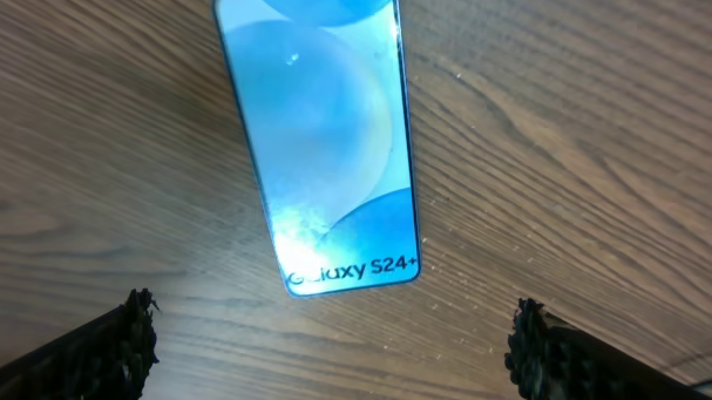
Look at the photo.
The camera sees the phone at <309, 29> at a depth of 6.3in.
The end effector points straight at the phone at <309, 29> after shifting 0.4in left and 2.4in up.
